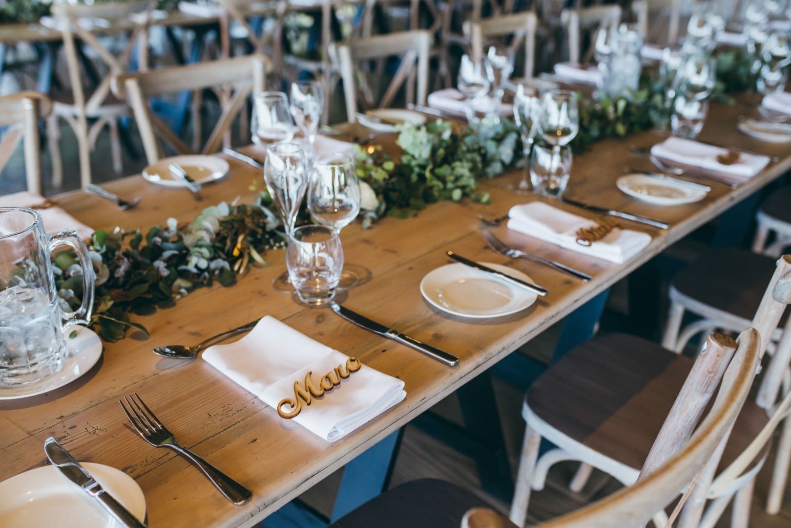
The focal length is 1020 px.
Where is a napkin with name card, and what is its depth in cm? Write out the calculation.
Location: (292, 364)
Endpoints: (210, 347), (386, 408)
Span in pixels = √((386 − 210)² + (408 − 347)²) = 186 px
Physical span ≈ 22.5 cm
Depth = focal length × physical span ÷ span in pixels = 1020 × 22.5 ÷ 186 = 123.4 cm
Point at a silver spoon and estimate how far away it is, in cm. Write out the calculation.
Location: (199, 347)
Endpoints: (154, 353), (257, 323)
Span in pixels = √((257 − 154)² + (353 − 323)²) = 107 px
Physical span ≈ 13.4 cm
Depth = focal length × physical span ÷ span in pixels = 1020 × 13.4 ÷ 107 = 127.7 cm
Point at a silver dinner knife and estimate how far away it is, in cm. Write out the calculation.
Location: (393, 334)
Endpoints: (330, 305), (456, 363)
Span in pixels = √((456 − 330)² + (363 − 305)²) = 139 px
Physical span ≈ 17.9 cm
Depth = focal length × physical span ÷ span in pixels = 1020 × 17.9 ÷ 139 = 131.4 cm
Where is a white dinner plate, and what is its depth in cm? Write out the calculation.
Location: (475, 291)
Endpoints: (420, 286), (536, 297)
Span in pixels = √((536 − 420)² + (297 − 286)²) = 117 px
Physical span ≈ 16.2 cm
Depth = focal length × physical span ÷ span in pixels = 1020 × 16.2 ÷ 117 = 141.2 cm
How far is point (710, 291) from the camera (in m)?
1.97
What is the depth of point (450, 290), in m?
1.42
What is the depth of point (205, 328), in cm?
133.7
